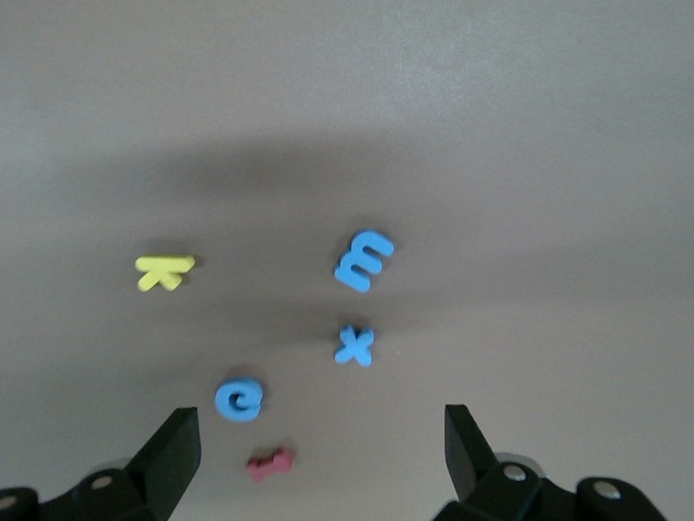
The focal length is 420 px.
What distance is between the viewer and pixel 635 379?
29.3 cm

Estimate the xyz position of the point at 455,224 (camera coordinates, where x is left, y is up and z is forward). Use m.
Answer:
(-0.065, 0.023, 0.257)

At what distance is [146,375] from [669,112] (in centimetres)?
36.6

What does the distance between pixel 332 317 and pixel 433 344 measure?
0.233 feet

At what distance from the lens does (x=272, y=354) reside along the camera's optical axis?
0.286 meters

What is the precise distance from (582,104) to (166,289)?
10.79 inches

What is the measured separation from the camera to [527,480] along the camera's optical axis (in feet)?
0.329

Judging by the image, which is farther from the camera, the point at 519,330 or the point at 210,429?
the point at 210,429

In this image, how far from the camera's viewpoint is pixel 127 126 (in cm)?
23.8

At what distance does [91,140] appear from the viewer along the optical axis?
0.790 feet

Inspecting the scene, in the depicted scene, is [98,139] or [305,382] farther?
[305,382]

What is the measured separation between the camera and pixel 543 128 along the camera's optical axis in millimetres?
239

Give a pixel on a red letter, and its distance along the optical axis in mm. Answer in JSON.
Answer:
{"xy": [269, 465], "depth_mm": 307}

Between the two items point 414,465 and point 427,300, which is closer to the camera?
point 427,300

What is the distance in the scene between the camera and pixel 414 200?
25.2 cm

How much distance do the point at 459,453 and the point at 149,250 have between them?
0.716 feet

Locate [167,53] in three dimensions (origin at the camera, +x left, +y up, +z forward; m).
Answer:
(0.099, 0.113, 0.226)

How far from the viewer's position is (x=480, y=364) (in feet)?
0.948
